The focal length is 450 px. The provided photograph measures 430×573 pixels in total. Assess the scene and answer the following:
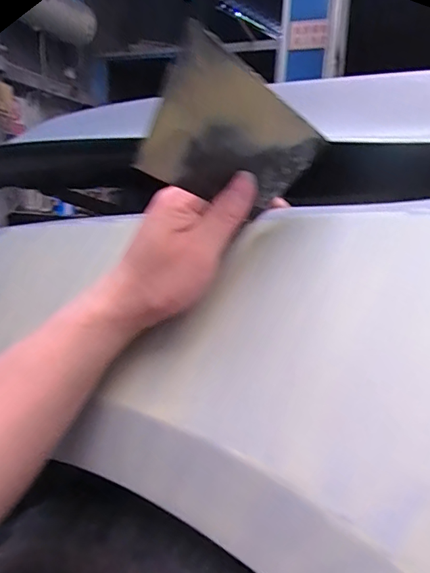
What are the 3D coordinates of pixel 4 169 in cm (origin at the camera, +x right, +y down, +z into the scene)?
(-27.9, -15.5, 59.5)

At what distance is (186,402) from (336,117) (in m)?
0.201

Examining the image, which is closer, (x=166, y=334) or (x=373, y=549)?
(x=373, y=549)

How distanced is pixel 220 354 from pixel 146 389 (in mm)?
55

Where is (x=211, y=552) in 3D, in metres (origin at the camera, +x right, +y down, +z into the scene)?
(-0.003, 0.197, 0.333)

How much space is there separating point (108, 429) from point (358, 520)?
166mm

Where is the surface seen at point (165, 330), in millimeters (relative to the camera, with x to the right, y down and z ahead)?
(-32, 29, 291)

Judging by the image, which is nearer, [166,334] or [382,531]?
[382,531]

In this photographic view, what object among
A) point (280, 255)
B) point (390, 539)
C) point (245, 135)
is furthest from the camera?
point (280, 255)

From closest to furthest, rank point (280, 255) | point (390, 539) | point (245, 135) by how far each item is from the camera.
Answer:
point (390, 539)
point (245, 135)
point (280, 255)

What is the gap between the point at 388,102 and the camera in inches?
10.94

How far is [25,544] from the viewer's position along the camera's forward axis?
0.437m

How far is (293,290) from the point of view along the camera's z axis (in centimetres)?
28.0

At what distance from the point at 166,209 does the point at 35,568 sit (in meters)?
0.374

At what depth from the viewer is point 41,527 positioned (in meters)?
0.431

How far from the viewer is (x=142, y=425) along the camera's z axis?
29.1 centimetres

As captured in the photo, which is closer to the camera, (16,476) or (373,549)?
(373,549)

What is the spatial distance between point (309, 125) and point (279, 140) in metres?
0.020

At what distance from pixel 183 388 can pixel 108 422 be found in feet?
0.198

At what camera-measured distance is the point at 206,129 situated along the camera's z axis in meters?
0.245

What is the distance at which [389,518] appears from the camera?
21.6 centimetres

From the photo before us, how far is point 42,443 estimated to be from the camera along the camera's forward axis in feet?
0.924

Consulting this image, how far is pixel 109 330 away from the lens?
275mm
